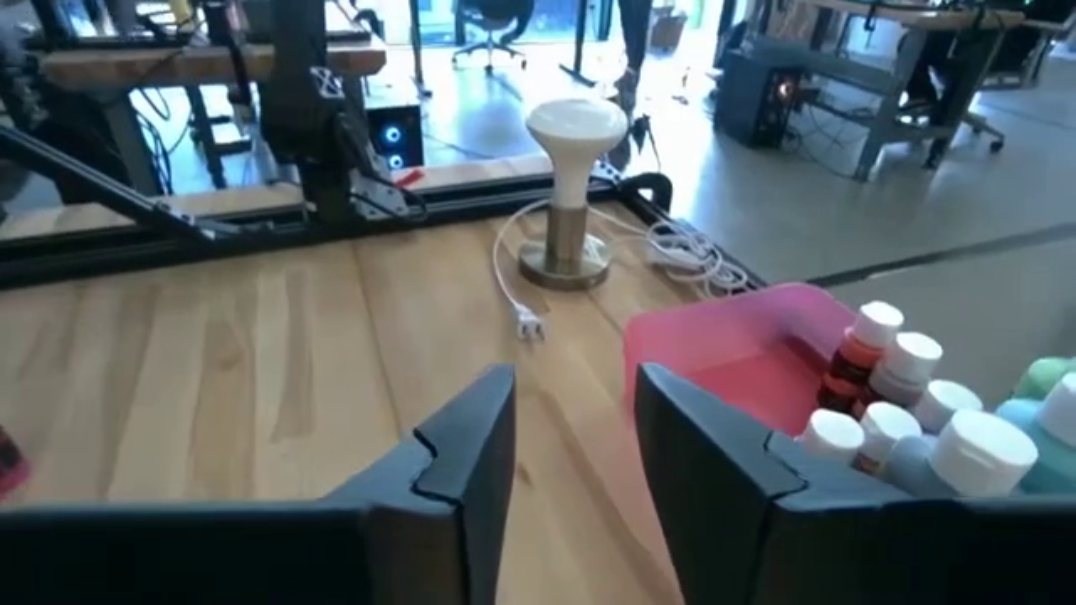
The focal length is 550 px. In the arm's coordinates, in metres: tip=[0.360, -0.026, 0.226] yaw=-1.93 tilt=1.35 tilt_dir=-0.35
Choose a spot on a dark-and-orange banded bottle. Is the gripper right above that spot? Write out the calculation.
Dark-and-orange banded bottle: pixel (880, 320)
Where the gripper would land: below the picture
Offset right in the picture: about 0.221 m
Offset up in the picture: about 0.221 m
Picture right, in the arm's axes = (cos(yaw), sin(yaw)) = (cos(-1.93), sin(-1.93)) = (-0.352, -0.936)
Picture up, in the arm's axes = (-sin(yaw), cos(yaw)) = (0.936, -0.352)
Move = offset right * picture right + offset up * picture up = 0.221 * (-0.352, -0.936) + 0.221 * (0.936, -0.352) = (0.129, -0.285) m
Target = tip + move = (0.360, -0.026) + (0.129, -0.285) = (0.489, -0.311) m
Distance to move = sqrt(0.129^2 + (-0.285)^2) = 0.313 m
Lined up (within 0.02 m)? 0.313 >= 0.02, so no
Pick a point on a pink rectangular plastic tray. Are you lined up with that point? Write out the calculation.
Pink rectangular plastic tray: pixel (748, 343)
Where the gripper would land: below the picture
Offset right in the picture: about 0.168 m
Offset up in the picture: about 0.292 m
Picture right, in the arm's axes = (cos(yaw), sin(yaw)) = (cos(-1.93), sin(-1.93)) = (-0.352, -0.936)
Picture up, in the arm's axes = (-sin(yaw), cos(yaw)) = (0.936, -0.352)
Move = offset right * picture right + offset up * picture up = 0.168 * (-0.352, -0.936) + 0.292 * (0.936, -0.352) = (0.214, -0.260) m
Target = tip + move = (0.360, -0.026) + (0.214, -0.260) = (0.574, -0.286) m
Distance to move = sqrt(0.214^2 + (-0.260)^2) = 0.337 m
Lined up (within 0.02 m)? 0.337 >= 0.02, so no
